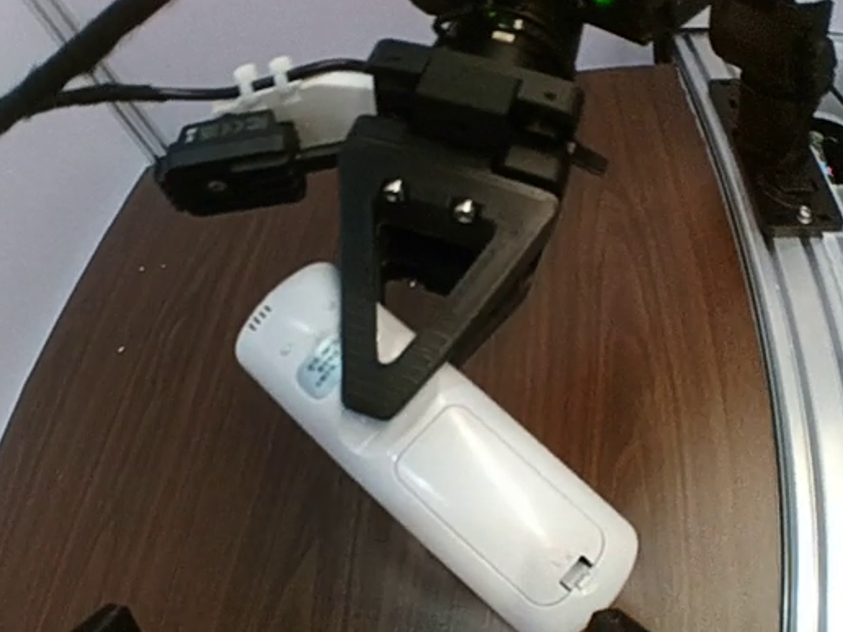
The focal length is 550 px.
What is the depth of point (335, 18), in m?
0.553
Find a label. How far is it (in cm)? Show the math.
Position in the image: (321, 369)
Opposite edges: (306, 390), (341, 351)
Span in pixels = √((341 − 306)² + (390 − 351)²) = 52 px
True span ≈ 1.5 cm
Distance = focal length × true span / span in pixels = 550 × 1.5 / 52 = 15.9 cm
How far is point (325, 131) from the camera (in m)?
0.188
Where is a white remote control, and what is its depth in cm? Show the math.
Position in the image: (463, 476)
Opposite edges: (386, 508), (487, 397)
Span in pixels = √((487 − 386)² + (508 − 397)²) = 150 px
True span ≈ 4.3 cm
Distance = focal length × true span / span in pixels = 550 × 4.3 / 150 = 15.8 cm
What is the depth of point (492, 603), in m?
0.144
